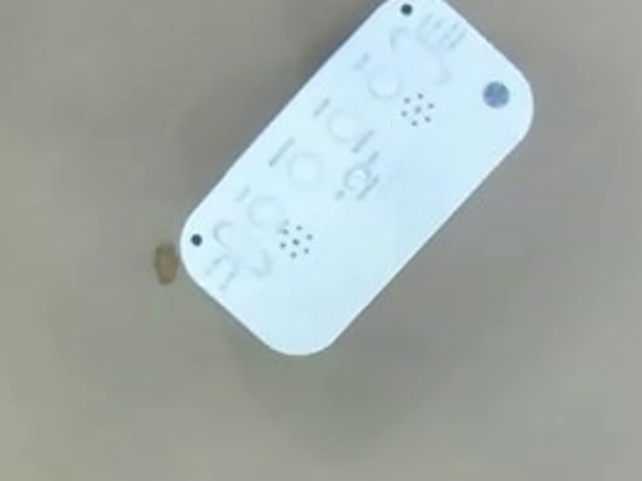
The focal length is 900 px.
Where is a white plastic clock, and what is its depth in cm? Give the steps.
Pixel: (413, 109)
Opposite edges: (229, 310), (483, 37)
Size in pixels = √((483 - 229)² + (310 - 37)²) = 373 px
Physical size ≈ 13.4 cm
Distance = focal length · physical size / size in pixels = 900 · 13.4 / 373 = 32.3 cm
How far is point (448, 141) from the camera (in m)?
0.311
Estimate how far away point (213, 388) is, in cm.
37.6
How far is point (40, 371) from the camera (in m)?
0.375
